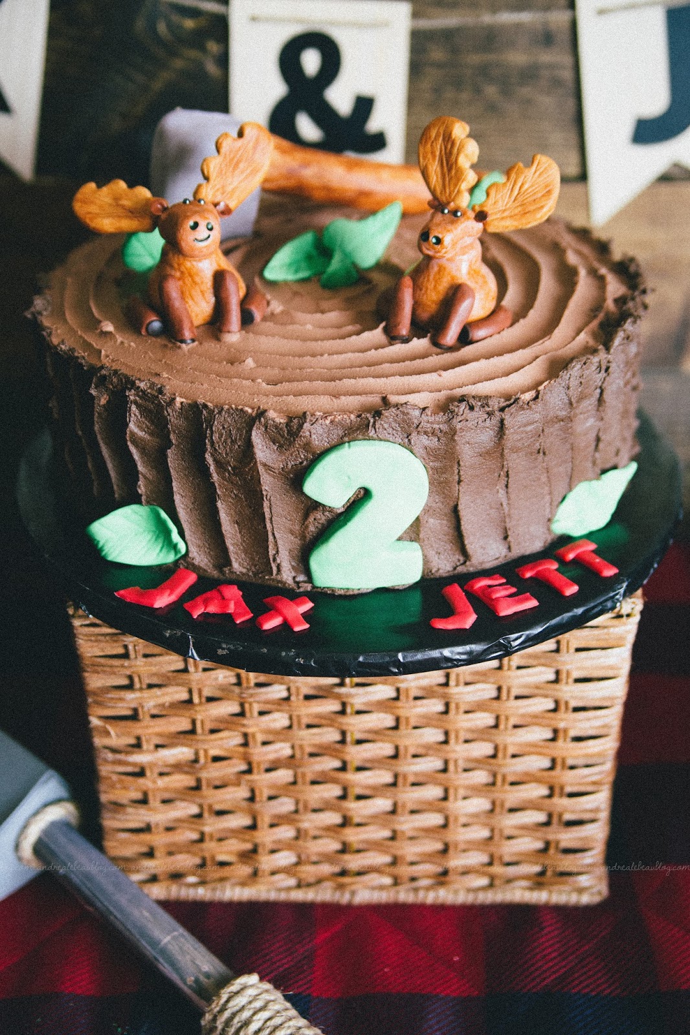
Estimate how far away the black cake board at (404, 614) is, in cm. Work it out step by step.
Edges: (28, 531), (680, 514)
Real size ≈ 27.0 cm
Size in pixels = √((680 - 28)² + (531 - 514)²) = 652 px
Focal length ≈ 1610 px
Distance = focal length × real size / size in pixels = 1610 × 27.0 / 652 = 66.7 cm
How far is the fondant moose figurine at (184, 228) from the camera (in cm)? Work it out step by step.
Edges: (225, 133), (225, 338)
Real size ≈ 8.8 cm
Size in pixels = 338 - 133 = 205 px
Distance = focal length × real size / size in pixels = 1610 × 8.8 / 205 = 69.1 cm
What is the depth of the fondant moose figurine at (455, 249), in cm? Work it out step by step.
Edges: (443, 116), (402, 342)
Real size ≈ 9.7 cm
Size in pixels = √((443 - 402)² + (342 - 116)²) = 230 px
Distance = focal length × real size / size in pixels = 1610 × 9.7 / 230 = 67.9 cm
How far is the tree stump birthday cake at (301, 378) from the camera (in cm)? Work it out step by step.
Edges: (34, 305), (645, 305)
Real size ≈ 25.8 cm
Size in pixels = 645 - 34 = 611 px
Distance = focal length × real size / size in pixels = 1610 × 25.8 / 611 = 68.0 cm
